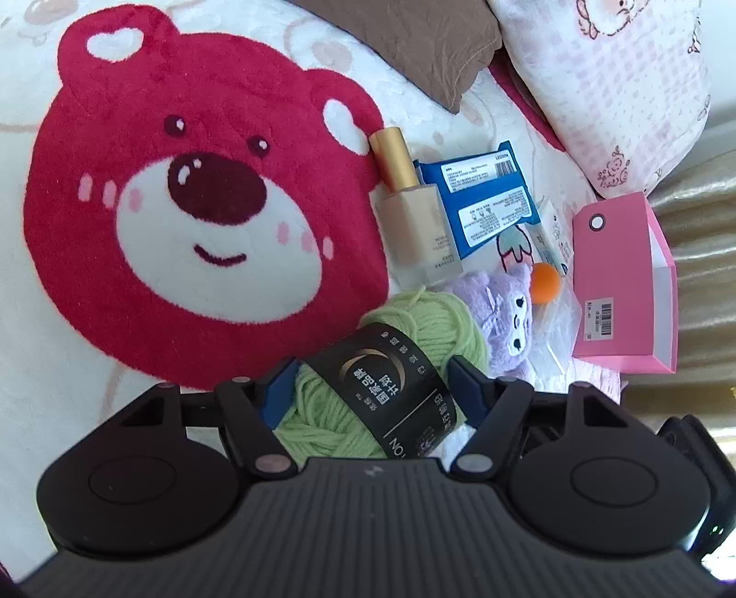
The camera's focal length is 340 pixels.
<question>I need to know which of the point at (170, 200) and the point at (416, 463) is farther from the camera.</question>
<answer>The point at (170, 200).</answer>
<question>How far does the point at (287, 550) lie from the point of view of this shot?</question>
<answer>Roughly 4.0 cm.</answer>
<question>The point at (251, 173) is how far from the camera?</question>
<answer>Roughly 17.4 cm.</answer>
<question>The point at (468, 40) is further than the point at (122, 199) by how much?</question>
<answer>Roughly 10.2 cm.</answer>
